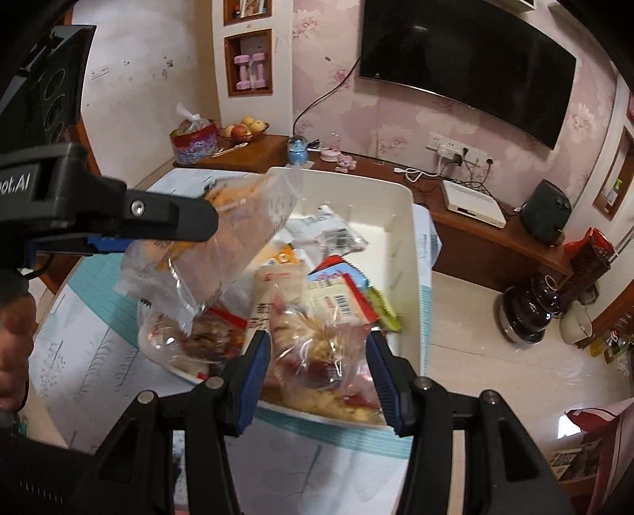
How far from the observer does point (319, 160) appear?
1.169 m

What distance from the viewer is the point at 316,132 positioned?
1201 millimetres

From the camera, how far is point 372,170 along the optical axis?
3.678 ft

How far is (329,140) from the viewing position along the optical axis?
116.9cm

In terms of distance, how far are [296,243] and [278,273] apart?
115mm

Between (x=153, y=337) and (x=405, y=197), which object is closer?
(x=153, y=337)

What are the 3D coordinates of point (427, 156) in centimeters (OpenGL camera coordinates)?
(58.8, 62.4, -109.6)

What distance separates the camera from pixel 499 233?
2.909 feet

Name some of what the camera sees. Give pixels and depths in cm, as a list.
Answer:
- red-edged barcode packet [337,293]: 22.8 cm
- grey-white wrapper [329,230]: 30.8 cm
- white bin [408,246]: 27.4 cm

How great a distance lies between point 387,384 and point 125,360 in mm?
329

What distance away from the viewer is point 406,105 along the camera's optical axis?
0.928m

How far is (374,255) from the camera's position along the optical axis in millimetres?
351

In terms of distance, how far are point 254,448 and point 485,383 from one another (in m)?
1.096

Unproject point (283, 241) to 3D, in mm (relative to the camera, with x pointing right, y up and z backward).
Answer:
(-45, 42, -314)

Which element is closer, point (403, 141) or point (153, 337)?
point (153, 337)

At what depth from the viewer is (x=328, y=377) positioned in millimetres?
161

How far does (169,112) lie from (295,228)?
2.420 m

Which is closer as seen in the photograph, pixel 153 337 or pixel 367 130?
pixel 153 337
